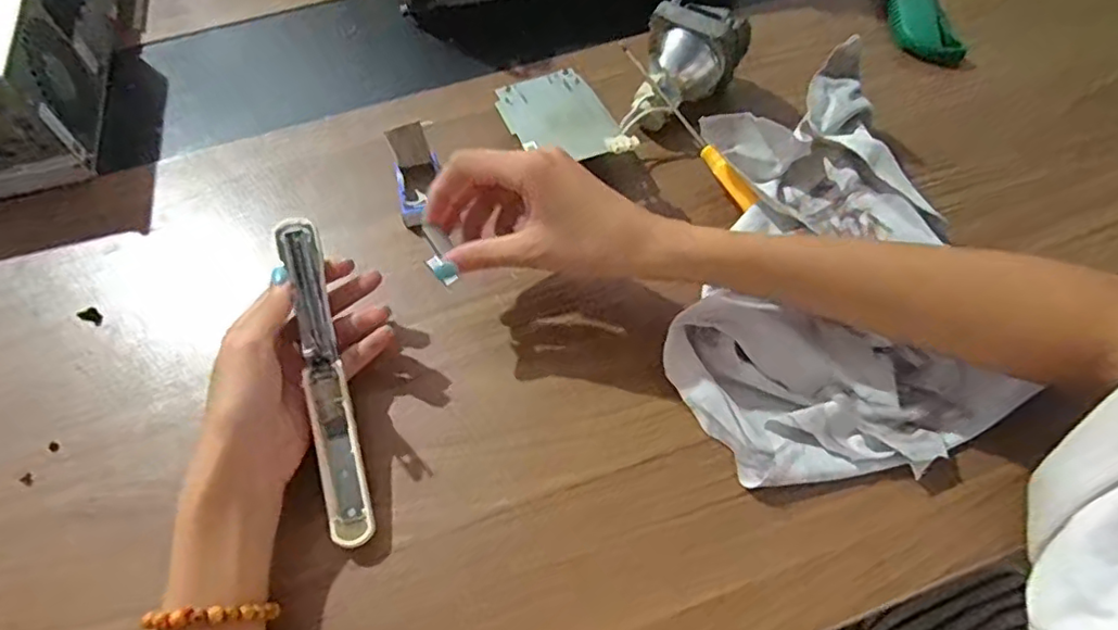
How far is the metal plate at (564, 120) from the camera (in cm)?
44.2
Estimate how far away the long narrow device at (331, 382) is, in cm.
33.8
